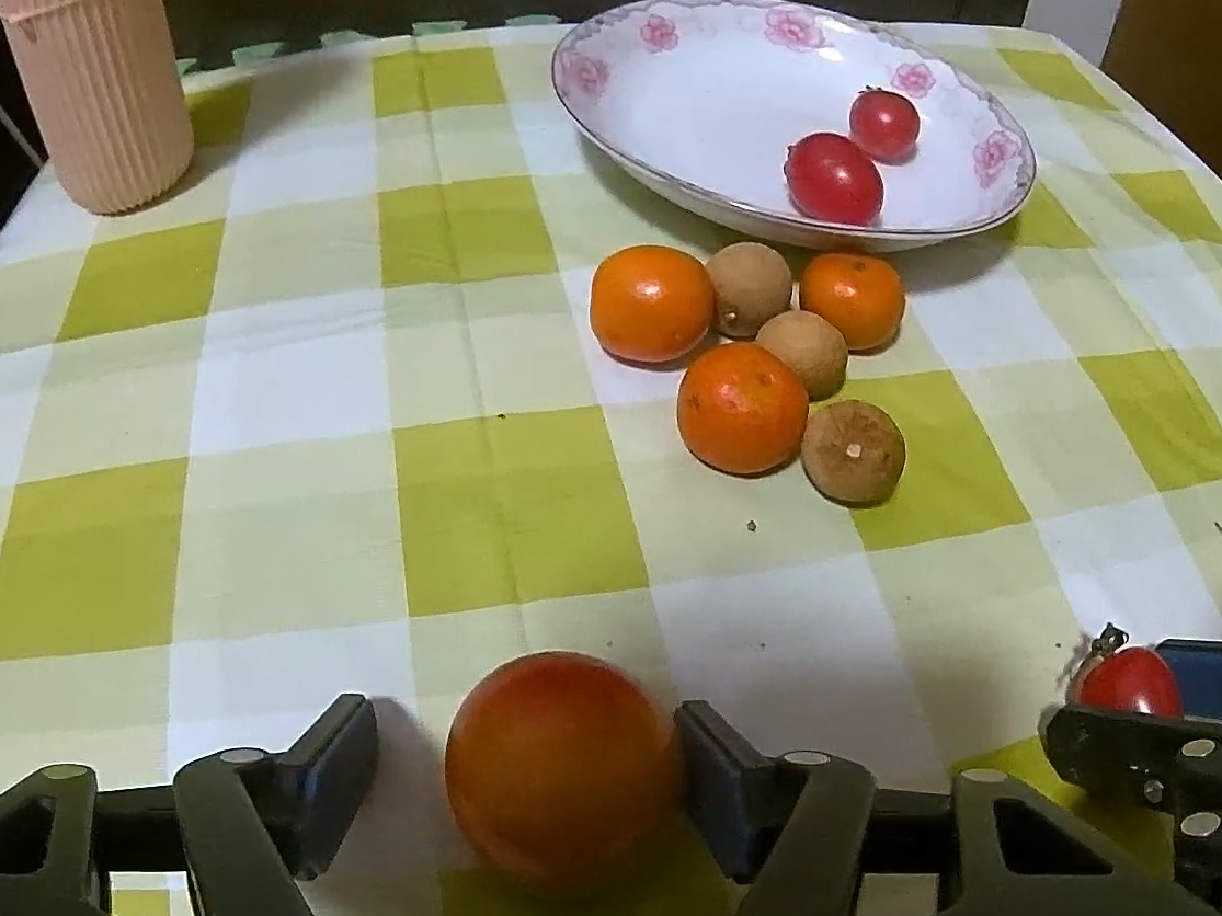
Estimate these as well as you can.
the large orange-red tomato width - 3.8 centimeters
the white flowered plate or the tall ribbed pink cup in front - The tall ribbed pink cup
